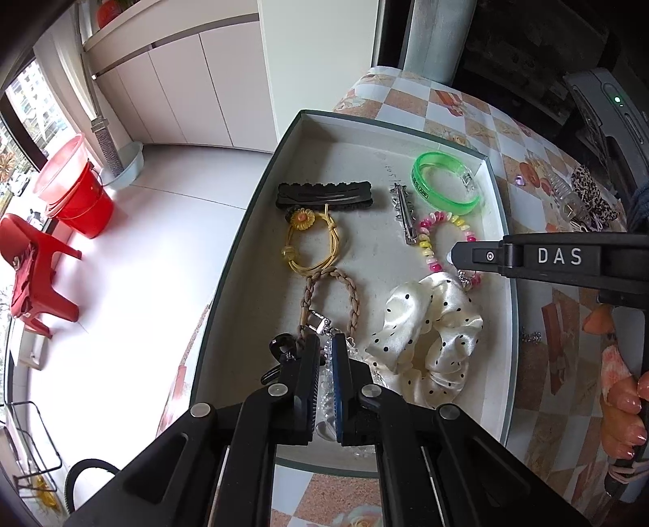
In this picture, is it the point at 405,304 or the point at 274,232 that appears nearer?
the point at 405,304

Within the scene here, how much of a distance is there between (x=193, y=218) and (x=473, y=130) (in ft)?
3.137

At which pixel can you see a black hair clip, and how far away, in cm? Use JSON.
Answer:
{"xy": [325, 195], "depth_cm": 19.8}

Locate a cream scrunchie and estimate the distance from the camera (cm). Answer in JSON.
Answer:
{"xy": [430, 341], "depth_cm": 13.5}

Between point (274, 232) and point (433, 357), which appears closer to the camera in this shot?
point (433, 357)

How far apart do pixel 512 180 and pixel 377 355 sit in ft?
0.975

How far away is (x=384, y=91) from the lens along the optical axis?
298mm

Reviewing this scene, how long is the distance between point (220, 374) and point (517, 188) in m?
0.370

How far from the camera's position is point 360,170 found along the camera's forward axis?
0.726 ft

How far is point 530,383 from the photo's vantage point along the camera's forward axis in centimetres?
15.4

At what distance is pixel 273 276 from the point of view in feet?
0.585

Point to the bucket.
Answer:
(77, 194)

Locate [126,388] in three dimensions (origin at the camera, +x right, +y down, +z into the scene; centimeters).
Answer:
(-73.7, 40.7, 62.7)

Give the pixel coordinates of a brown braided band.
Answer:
[333, 295]

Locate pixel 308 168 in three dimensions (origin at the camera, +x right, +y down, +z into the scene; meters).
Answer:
(-0.018, -0.102, 0.220)

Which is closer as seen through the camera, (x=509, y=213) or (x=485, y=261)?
(x=485, y=261)

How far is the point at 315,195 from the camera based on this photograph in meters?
0.198

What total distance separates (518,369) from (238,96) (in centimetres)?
96.5

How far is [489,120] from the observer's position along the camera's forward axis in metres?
0.298

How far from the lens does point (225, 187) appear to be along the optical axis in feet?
3.010

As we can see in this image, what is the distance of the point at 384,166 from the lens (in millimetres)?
225

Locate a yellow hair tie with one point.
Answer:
[312,247]
